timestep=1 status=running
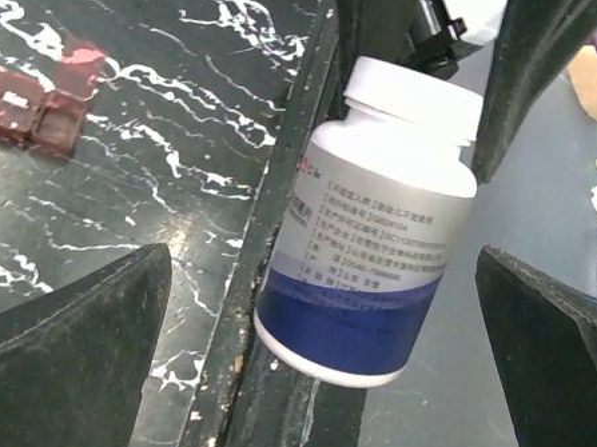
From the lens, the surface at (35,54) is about 0.394 m away.
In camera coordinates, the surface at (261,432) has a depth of 0.420 m.
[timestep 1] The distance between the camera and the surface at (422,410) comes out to 0.506 m.
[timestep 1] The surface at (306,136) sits 0.511 m from the camera.
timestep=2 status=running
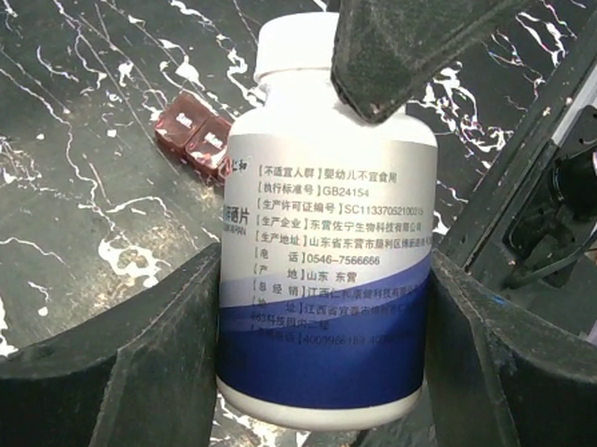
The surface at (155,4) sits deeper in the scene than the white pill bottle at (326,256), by 0.334 m.
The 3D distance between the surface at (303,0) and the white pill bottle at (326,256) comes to 0.430 m.
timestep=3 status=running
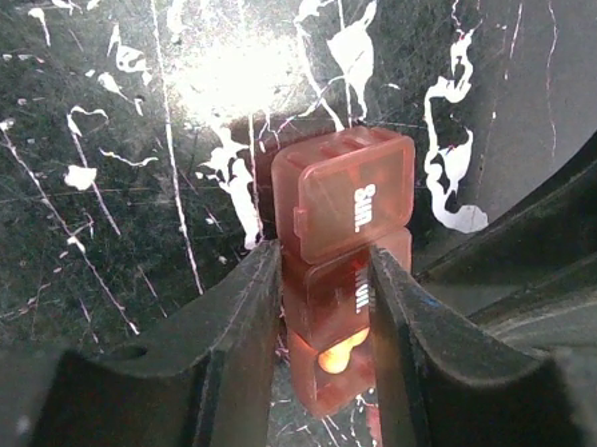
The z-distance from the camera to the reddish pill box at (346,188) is 0.135 m.
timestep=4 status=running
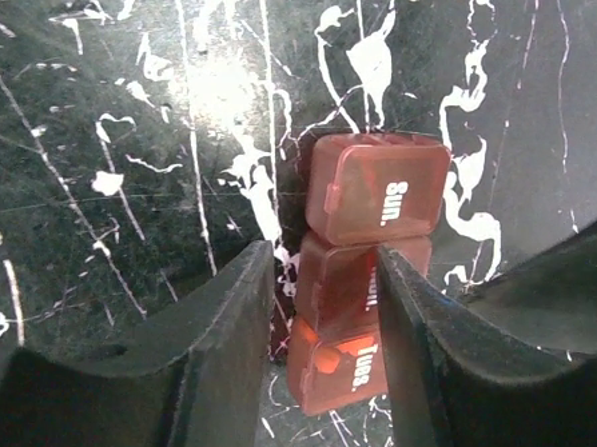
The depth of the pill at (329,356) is 0.156 m.
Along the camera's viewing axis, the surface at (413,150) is 0.141 m out.
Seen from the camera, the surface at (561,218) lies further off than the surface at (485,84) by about 0.054 m.
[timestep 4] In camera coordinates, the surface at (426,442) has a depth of 0.079 m.
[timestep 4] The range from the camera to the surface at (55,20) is 0.110 m.
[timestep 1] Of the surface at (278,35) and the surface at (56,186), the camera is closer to the surface at (56,186).
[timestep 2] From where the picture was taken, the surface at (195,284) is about 0.113 m away.
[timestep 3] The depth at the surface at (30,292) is 0.132 m.
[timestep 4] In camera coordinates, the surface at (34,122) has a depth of 0.116 m.
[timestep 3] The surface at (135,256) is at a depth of 0.142 m.
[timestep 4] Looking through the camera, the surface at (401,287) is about 0.109 m away.
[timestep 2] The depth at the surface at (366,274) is 0.106 m.
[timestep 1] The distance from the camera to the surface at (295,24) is 0.539 m.
